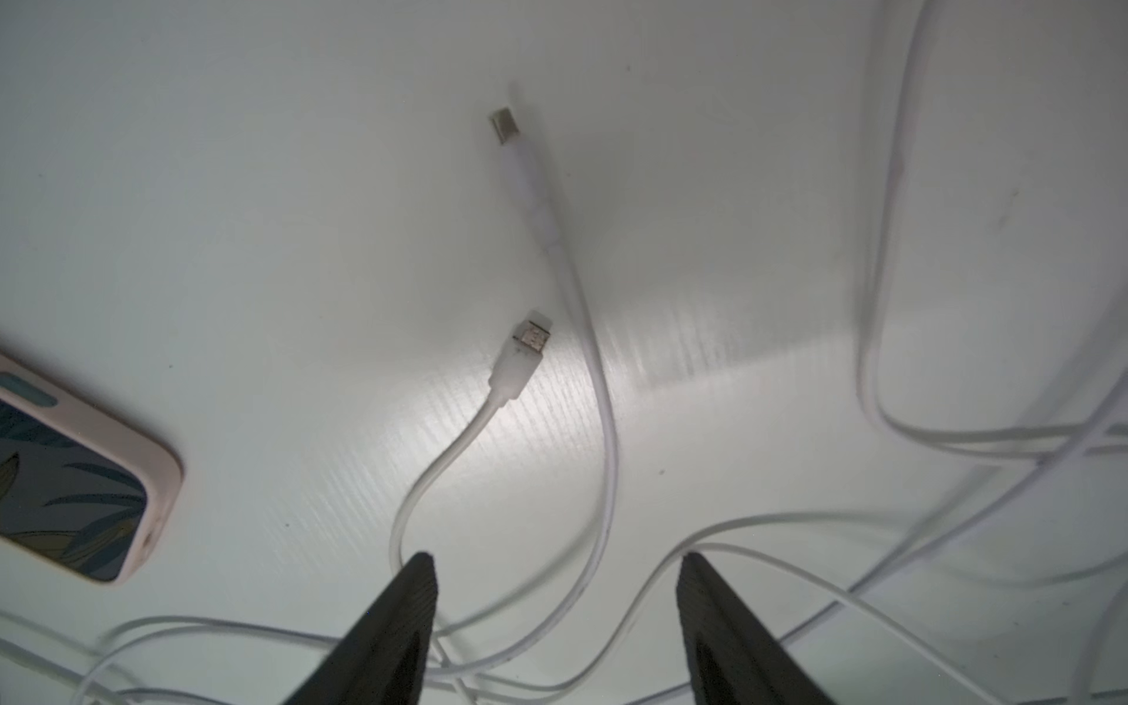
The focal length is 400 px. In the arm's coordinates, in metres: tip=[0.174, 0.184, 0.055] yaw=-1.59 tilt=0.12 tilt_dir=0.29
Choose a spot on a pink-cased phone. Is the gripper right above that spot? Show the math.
Pink-cased phone: pixel (88, 480)
Spot straight below the gripper: (562, 447)
Offset right in the image ≈ -0.174 m
Offset up in the image ≈ -0.014 m
Image right, in the arm's axes = (cos(yaw), sin(yaw)) = (cos(-1.59), sin(-1.59)) = (-0.019, -1.000)
Image up, in the arm's axes = (-sin(yaw), cos(yaw)) = (1.000, -0.019)
Move = offset right · image right + offset up · image up = -0.174 · (-0.019, -1.000) + (-0.014) · (1.000, -0.019) = (-0.011, 0.174) m
New position = tip + move = (0.174, 0.184) + (-0.011, 0.174) = (0.163, 0.358) m
Length of the move = √((-0.011)² + 0.174²) = 0.174 m
Lined up (within 0.02 m)? 0.174 ≥ 0.02, so no
